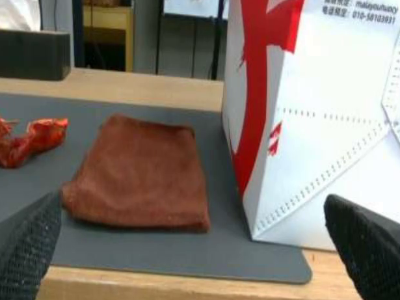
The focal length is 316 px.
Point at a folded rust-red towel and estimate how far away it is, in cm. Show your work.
Pixel: (141, 172)
Endpoints: (78, 168), (204, 174)
Size in the image = √((204 − 78)² + (174 − 168)²) = 126 px
Real size ≈ 13.7 cm
Distance = focal length × real size / size in the image = 316 × 13.7 / 126 = 34.4 cm
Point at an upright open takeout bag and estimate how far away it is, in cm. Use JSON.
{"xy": [366, 95], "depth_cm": 23.9}
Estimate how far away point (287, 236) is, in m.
0.28
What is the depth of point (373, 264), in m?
0.10
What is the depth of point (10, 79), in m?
0.68
